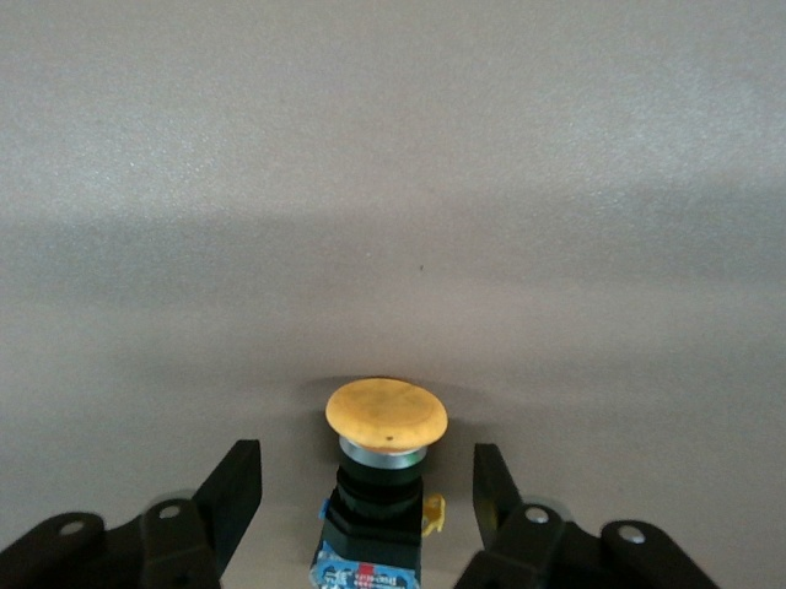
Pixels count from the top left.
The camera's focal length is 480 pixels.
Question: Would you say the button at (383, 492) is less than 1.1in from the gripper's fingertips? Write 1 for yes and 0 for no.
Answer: 1

